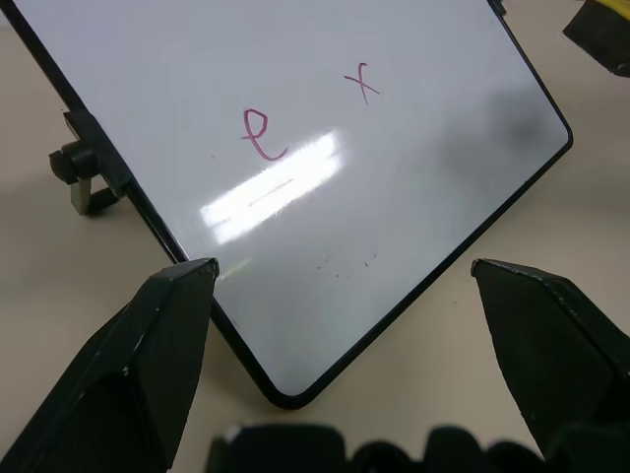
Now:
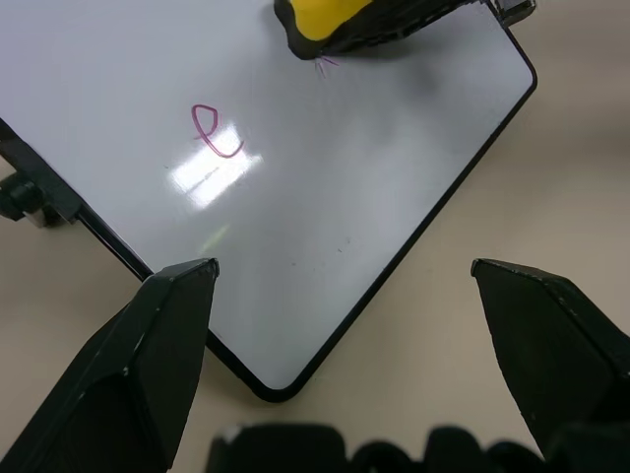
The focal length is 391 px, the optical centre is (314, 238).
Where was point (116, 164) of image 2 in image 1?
[169, 148]
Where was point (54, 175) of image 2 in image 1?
[112, 149]
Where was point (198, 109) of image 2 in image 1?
[250, 113]
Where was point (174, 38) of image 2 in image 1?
[239, 50]
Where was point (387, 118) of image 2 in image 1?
[426, 150]
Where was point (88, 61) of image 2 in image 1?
[160, 57]
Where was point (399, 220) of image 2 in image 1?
[429, 247]
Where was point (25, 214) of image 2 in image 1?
[78, 179]
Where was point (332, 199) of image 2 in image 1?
[366, 216]
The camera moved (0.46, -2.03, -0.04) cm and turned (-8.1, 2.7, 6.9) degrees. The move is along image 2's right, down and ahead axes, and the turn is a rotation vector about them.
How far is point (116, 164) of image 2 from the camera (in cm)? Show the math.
In image 1: (169, 148)
Lens distortion: small
Without the rotation = (169, 148) rotated by (8.1, -2.7, -6.9) degrees = (127, 106)
Shift in y = 106 - 164 = -58 px
Pixels from centre = 106 - 238 = -132 px
Depth = (focal length * move down - pixels from centre * move ahead) / shift = (391 * (-2.03) - (-132) * (-0.04)) / (-58) = (-793.73 - 5.28) / (-58) = -799.01 / (-58) = 13.8 cm
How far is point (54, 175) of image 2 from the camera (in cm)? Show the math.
In image 1: (112, 149)
Lens distortion: small
Without the rotation = (112, 149) rotated by (8.1, -2.7, -6.9) degrees = (66, 114)
Shift in y = 114 - 175 = -61 px
Pixels from centre = 114 - 238 = -124 px
Depth = (focal length * move down - pixels from centre * move ahead) / shift = (391 * (-2.03) - (-124) * (-0.04)) / (-61) = (-793.73 - 4.96) / (-61) = -798.69 / (-61) = 13.1 cm
